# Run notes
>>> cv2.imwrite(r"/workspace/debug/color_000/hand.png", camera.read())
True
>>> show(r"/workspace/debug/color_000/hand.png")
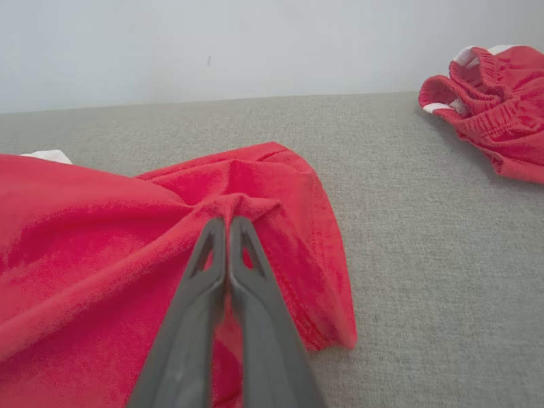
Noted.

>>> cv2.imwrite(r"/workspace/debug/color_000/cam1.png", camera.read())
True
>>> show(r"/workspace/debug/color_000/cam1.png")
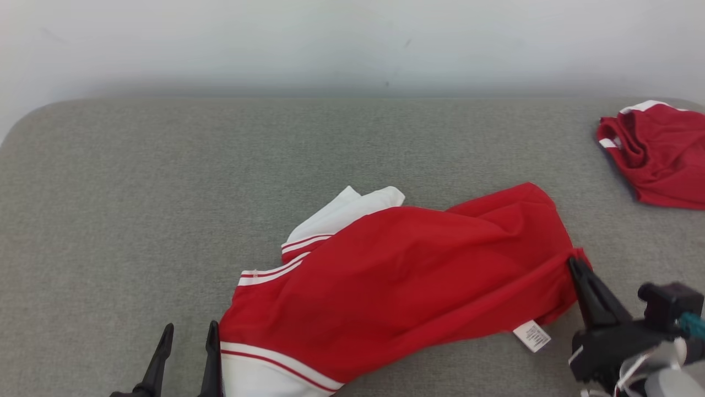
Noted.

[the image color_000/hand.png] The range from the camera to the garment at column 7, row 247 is 16.9 centimetres.
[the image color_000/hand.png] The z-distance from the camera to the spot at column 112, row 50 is 51.4 centimetres.
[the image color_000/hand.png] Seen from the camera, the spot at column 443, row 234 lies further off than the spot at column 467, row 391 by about 6.5 centimetres.
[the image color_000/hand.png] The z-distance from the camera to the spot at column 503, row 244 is 20.1 centimetres.
